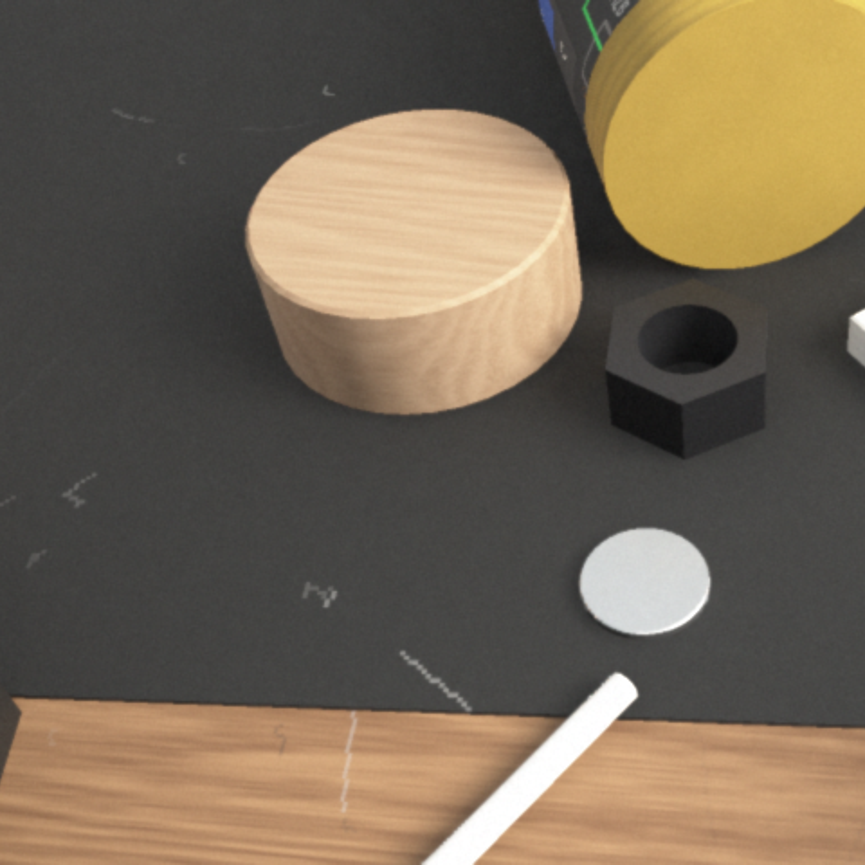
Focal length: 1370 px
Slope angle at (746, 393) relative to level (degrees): 90
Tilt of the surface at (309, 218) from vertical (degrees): 90
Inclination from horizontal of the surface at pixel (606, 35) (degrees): 53
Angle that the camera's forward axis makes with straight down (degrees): 44
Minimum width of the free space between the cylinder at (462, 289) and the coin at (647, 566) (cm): 3.9
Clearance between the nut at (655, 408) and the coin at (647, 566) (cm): 1.6
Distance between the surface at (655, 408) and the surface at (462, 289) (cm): 3.7
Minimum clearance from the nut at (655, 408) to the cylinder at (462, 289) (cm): 1.1
